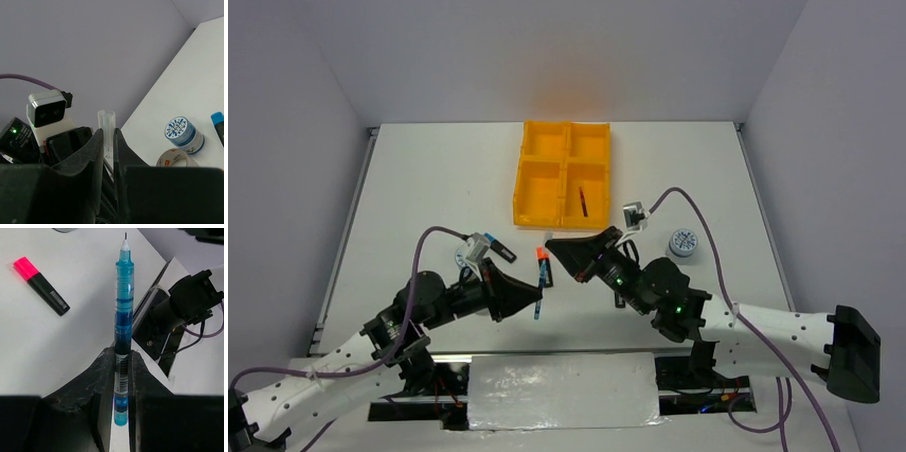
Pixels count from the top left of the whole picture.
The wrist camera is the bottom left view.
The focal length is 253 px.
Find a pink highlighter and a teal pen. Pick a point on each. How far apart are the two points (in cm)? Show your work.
Pink highlighter: at (41, 285), depth ≈ 38.3 cm
Teal pen: at (124, 320), depth ≈ 13.2 cm
Difference in the image plane ≈ 14.7 cm
Depth difference = 38.3 - 13.2 = 25.1 cm
Total distance = √(difference in the image plane² + depth difference²) = √(14.7² + 25.1²) = 29.1 cm
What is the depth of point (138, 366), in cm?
11.4
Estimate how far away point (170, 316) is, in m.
0.503
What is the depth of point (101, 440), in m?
0.075
